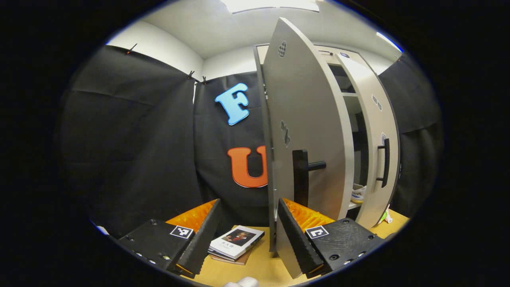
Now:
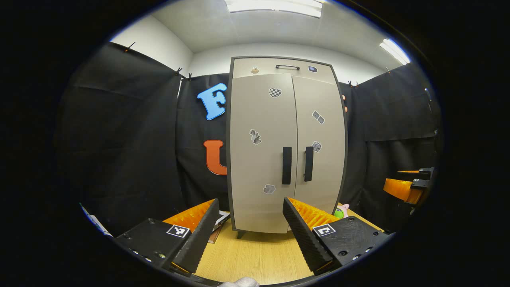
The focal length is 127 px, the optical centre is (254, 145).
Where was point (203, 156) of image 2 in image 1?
[228, 167]
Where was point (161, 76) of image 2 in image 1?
[171, 79]
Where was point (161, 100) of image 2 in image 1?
[174, 105]
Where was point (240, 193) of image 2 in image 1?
hidden
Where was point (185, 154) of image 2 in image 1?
[207, 166]
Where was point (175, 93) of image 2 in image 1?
[189, 97]
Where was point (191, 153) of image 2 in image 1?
[214, 164]
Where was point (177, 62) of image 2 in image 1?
[187, 67]
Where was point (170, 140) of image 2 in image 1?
[188, 150]
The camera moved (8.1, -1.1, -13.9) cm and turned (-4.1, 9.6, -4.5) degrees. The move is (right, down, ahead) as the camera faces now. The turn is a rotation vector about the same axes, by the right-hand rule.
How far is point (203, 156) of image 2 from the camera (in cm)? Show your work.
Match in image 1: (228, 167)
Lens distortion: small
With the camera's turn undone = (228, 167) rotated by (4.1, -9.6, 4.5) degrees = (204, 156)
Parallax in x = 204 − 203 = 1 px, too small to triangulate
Depth ≈ 97.1 cm
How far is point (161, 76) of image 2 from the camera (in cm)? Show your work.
Match in image 1: (171, 79)
Lens distortion: too large to triangulate
Depth ≈ 63.2 cm
